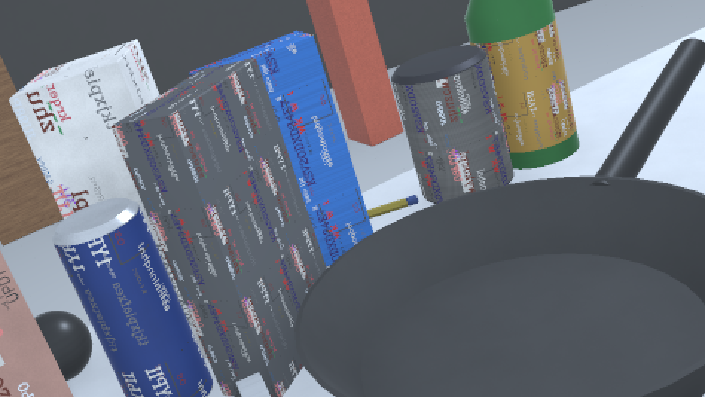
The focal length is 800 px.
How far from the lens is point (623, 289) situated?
1.551ft

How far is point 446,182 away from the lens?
0.633m

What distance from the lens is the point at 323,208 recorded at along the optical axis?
59.5cm

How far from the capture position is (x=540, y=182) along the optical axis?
535mm

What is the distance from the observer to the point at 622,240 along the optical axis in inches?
19.81

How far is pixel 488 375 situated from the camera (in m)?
0.433

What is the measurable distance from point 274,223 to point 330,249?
13.6 cm

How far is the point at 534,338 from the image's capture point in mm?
452

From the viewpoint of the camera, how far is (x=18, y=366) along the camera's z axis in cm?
37.6

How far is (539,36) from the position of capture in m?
0.630

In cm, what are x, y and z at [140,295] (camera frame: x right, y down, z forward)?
(-12.0, 5.5, 44.3)

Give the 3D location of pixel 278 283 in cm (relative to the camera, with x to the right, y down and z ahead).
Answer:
(-4.4, 5.1, 47.5)

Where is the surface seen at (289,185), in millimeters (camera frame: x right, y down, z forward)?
(-39, -8, 493)
